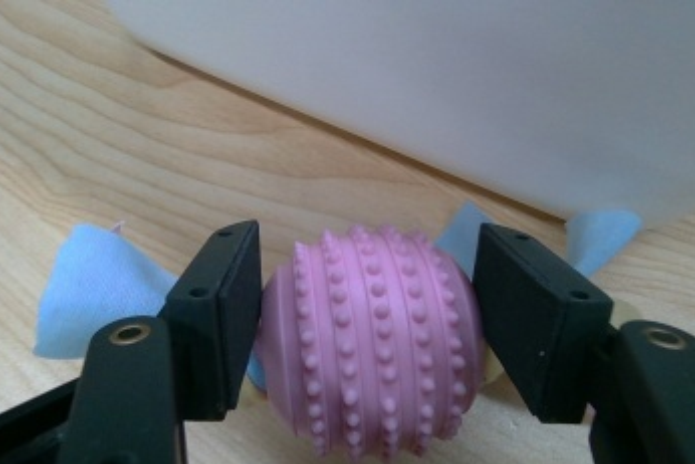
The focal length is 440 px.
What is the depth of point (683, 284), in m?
0.15
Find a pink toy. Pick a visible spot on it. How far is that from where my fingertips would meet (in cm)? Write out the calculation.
Where the fingertips would meet: pixel (367, 266), depth ≈ 11.2 cm
Pink toy: pixel (370, 342), depth ≈ 8.5 cm
Forward = object depth - fingertip depth = 8.5 - 11.2 = -2.7 cm
Right of the fingertips ≈ -0.1 cm
Down from the fingertips ≈ 1.3 cm
Distance = √(forward² + right² + down²) = √((-2.7)² + (-0.1)² + 1.3²) = 3.0 cm
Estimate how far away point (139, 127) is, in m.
0.18
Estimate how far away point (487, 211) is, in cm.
16.0
